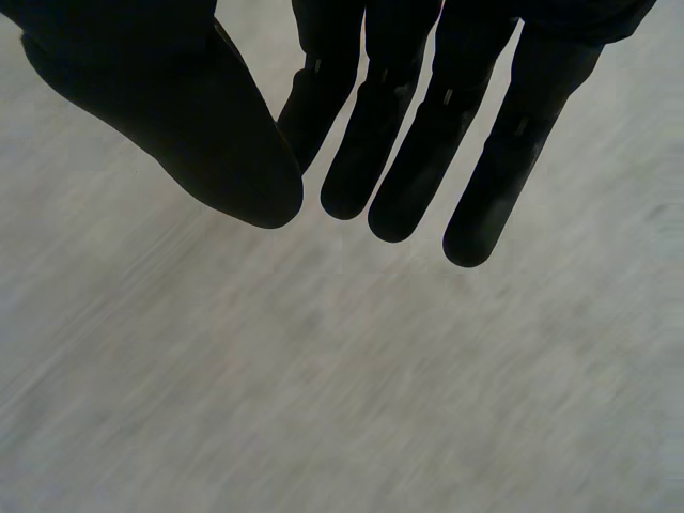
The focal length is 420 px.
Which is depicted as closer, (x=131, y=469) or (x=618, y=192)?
(x=131, y=469)

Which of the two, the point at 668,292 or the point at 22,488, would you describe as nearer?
the point at 22,488

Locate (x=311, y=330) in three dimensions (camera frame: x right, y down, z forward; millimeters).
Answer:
(-34, 98, 530)

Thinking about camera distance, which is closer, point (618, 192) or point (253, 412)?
point (253, 412)

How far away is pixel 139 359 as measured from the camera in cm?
51.0

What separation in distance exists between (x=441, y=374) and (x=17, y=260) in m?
0.557

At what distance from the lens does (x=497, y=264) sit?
56.7 centimetres

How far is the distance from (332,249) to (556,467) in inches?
15.05

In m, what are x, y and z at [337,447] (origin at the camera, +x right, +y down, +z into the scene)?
(-0.001, 0.230, 0.497)

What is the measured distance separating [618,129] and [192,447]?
0.739m

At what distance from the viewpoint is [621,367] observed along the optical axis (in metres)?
0.541

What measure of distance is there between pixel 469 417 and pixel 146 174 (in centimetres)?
52.6

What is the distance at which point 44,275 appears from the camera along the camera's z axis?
0.529 meters

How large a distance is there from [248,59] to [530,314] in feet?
1.780

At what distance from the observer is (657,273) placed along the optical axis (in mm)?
577

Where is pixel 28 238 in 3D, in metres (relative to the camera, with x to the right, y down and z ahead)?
(-0.401, -0.018, 0.540)

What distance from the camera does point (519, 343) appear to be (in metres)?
0.541

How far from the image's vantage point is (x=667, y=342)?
0.553 meters

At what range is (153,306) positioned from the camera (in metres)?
0.527

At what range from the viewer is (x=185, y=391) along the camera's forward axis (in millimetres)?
503

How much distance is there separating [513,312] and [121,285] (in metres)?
0.507
